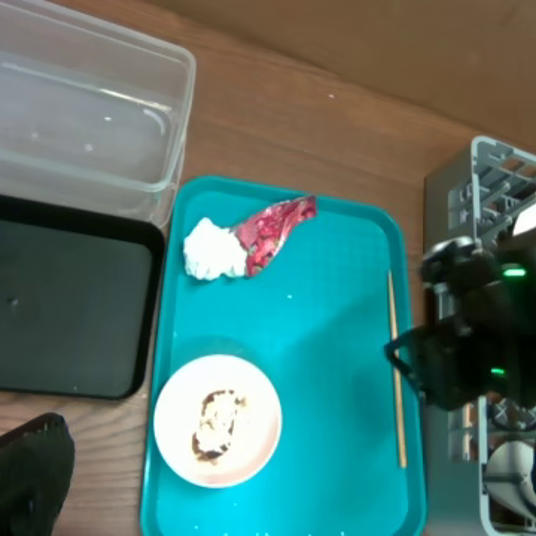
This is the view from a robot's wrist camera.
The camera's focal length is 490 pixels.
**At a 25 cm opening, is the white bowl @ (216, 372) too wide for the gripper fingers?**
No

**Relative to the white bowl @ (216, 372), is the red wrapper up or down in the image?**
up

